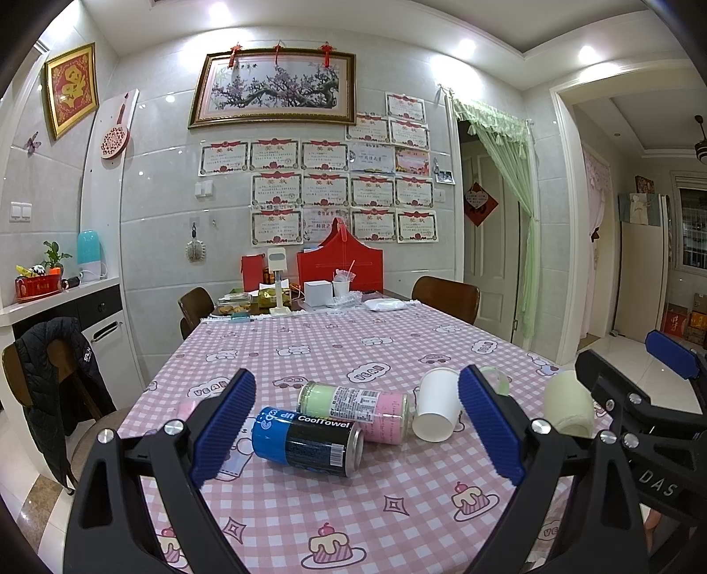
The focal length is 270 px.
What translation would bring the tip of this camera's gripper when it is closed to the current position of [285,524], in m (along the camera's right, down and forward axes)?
(-0.066, 0.180, 0.051)

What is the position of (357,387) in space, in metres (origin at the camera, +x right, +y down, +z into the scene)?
(0.003, 0.160, 0.457)

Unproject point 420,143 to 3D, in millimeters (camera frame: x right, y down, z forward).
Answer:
(409, -960, 1502)

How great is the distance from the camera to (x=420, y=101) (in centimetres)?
145.1

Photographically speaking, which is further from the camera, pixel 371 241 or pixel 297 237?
pixel 371 241

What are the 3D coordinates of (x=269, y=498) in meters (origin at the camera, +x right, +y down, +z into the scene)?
(-0.089, 0.210, 0.213)

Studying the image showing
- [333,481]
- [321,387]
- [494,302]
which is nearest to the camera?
[333,481]

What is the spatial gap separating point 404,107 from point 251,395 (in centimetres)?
185.6

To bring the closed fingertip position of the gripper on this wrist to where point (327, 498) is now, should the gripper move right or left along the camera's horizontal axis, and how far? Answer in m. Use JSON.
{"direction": "left", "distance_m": 0.029}

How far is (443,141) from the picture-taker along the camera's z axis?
1543 mm

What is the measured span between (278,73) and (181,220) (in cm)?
102.8

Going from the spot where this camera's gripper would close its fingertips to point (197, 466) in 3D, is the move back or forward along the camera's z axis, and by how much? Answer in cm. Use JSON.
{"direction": "back", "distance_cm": 7.3}

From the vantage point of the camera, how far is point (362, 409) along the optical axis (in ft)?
0.973

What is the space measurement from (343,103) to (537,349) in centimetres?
246.8

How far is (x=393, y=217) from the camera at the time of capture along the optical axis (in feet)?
5.052

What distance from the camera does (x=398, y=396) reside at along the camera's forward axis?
0.305 meters

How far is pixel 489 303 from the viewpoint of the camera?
7.737 ft

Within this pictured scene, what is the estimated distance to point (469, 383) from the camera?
0.102 m

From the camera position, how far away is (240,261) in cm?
133.9

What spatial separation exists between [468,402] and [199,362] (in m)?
0.596

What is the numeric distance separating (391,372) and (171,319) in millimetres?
1336

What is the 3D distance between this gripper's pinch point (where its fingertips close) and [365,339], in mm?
566

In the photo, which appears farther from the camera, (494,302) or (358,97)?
(494,302)

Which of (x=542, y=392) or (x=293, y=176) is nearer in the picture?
(x=542, y=392)

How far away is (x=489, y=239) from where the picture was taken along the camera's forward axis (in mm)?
2266

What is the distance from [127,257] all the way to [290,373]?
1.370 meters

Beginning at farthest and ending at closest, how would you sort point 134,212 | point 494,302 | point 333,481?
point 494,302 > point 134,212 > point 333,481
